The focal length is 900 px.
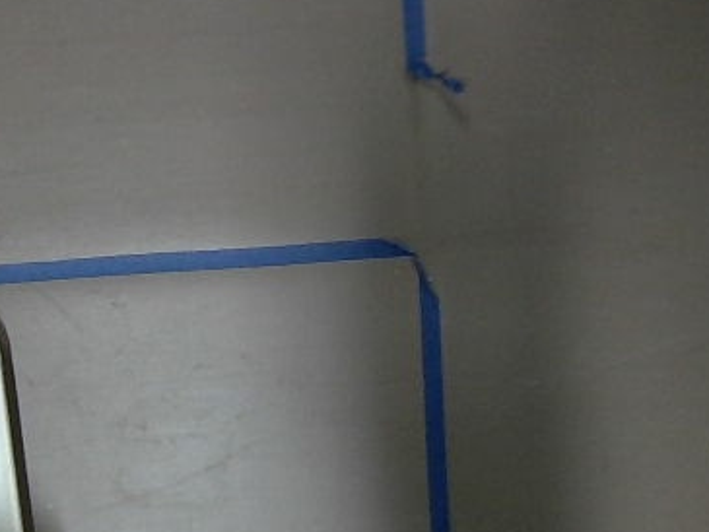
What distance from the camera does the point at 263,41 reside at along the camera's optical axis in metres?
0.443

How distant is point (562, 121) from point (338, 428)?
188 mm

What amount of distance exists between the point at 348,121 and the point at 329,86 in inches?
0.76

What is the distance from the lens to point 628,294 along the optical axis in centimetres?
46.5

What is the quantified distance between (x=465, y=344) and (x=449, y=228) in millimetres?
60

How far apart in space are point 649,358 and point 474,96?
15.9 centimetres

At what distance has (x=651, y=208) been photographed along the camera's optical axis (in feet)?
1.513

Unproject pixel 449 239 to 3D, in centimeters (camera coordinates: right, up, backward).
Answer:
(4.7, 1.3, -45.7)

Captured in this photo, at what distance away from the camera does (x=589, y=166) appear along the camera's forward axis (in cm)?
45.7

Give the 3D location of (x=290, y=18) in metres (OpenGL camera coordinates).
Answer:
(-0.031, 0.119, -0.443)

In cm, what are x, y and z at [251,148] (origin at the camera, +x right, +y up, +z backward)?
(-5.1, 5.8, -44.7)

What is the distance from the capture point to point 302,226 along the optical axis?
17.81 inches

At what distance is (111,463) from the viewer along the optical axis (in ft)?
1.503

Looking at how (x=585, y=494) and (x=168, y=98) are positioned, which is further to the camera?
(x=585, y=494)

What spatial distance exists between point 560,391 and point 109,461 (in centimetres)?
23.6

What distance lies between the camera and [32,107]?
1.442 ft

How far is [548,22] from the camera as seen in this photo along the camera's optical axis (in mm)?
450

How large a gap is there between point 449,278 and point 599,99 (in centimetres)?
11.1

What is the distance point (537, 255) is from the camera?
1.510 feet
